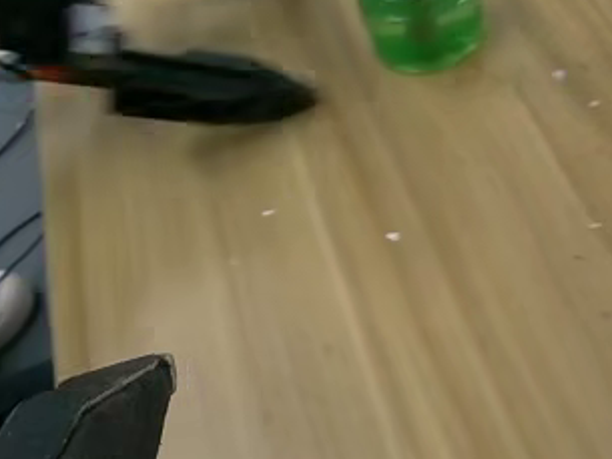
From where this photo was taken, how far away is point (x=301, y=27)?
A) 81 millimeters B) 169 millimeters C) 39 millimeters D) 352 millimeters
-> D
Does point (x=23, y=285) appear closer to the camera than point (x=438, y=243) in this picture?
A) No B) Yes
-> A
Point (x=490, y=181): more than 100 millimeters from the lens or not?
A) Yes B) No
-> A
